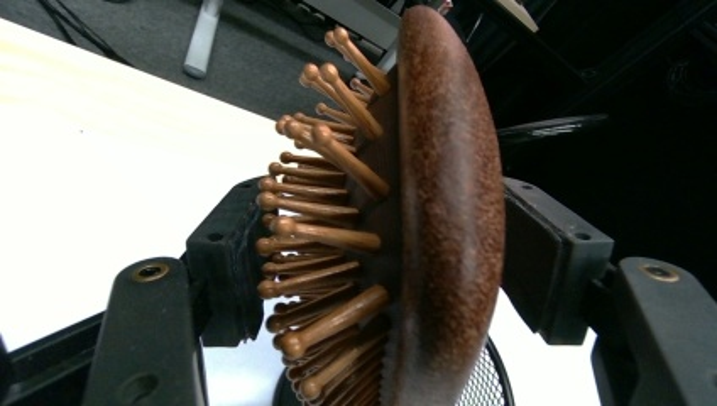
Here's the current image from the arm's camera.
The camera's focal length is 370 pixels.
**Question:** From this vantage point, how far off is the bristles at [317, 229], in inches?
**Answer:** 2.2 inches.

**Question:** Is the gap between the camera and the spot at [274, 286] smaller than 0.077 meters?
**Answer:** Yes.

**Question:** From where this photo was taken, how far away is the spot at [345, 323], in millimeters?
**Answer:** 50 millimeters.

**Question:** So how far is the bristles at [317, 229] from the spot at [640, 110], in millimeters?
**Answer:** 1416 millimeters.

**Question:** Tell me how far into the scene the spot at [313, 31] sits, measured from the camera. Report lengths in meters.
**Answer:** 1.895 meters.

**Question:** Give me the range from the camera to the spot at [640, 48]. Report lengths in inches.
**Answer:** 41.8 inches.

